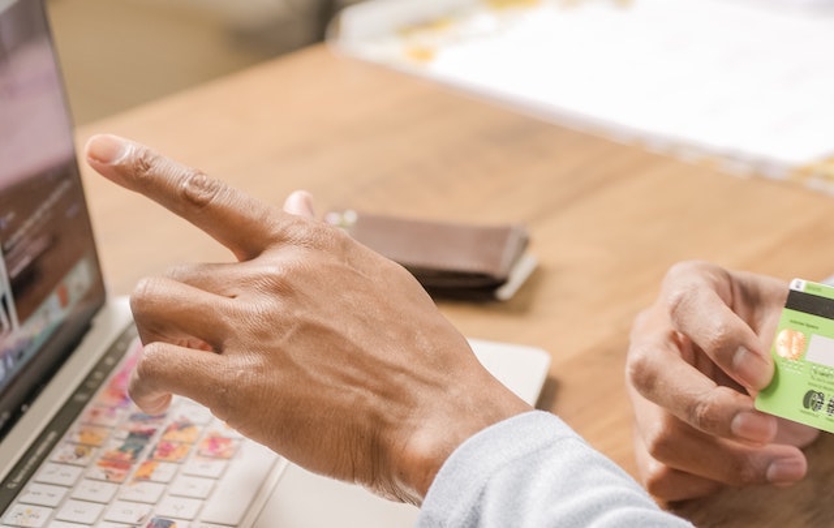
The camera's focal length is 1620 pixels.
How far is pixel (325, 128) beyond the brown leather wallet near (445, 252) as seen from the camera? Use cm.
17.5

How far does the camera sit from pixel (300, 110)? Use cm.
97.3

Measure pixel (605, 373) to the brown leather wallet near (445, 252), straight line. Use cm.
10.5

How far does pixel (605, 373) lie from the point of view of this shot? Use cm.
70.8

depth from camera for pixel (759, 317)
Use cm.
65.8

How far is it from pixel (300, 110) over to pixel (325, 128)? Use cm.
3.8

